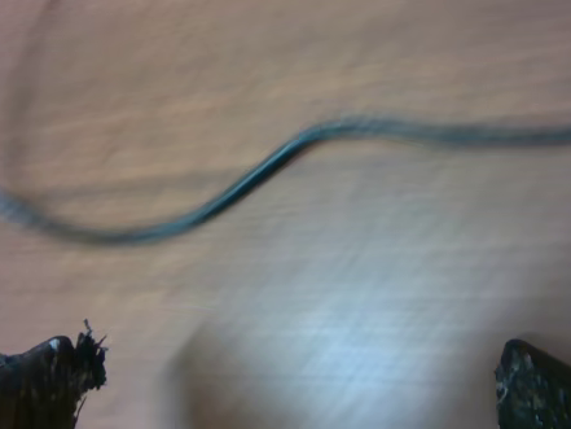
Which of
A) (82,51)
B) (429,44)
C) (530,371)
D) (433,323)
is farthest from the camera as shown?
(82,51)

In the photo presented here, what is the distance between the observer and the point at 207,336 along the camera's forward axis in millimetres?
125

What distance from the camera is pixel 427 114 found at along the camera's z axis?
12.4 centimetres

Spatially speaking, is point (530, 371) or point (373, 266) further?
point (373, 266)

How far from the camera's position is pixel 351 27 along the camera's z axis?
0.143 m

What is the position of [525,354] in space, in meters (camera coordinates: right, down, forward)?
(0.048, 0.028, 0.083)

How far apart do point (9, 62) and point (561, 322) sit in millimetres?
248

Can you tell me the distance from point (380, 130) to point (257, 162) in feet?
0.134

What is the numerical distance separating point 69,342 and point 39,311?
0.243 feet

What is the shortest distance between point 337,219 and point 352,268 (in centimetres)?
1.5

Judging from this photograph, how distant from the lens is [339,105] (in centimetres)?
13.5

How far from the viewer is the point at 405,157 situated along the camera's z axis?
12.2 centimetres

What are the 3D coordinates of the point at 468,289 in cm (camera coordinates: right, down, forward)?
(4.6, 1.9, 10.5)

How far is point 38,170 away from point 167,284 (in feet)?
0.277

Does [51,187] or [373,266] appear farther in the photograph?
[51,187]

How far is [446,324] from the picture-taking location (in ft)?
0.344

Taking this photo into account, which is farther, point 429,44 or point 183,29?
point 183,29

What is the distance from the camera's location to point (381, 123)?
0.128m

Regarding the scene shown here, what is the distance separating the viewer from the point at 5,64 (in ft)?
0.676

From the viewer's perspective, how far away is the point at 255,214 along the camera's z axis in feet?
0.436

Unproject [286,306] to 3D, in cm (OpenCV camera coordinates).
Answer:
(0.0, 2.6, 12.0)

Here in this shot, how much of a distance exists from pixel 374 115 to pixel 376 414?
84mm

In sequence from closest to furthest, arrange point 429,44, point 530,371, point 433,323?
1. point 530,371
2. point 433,323
3. point 429,44
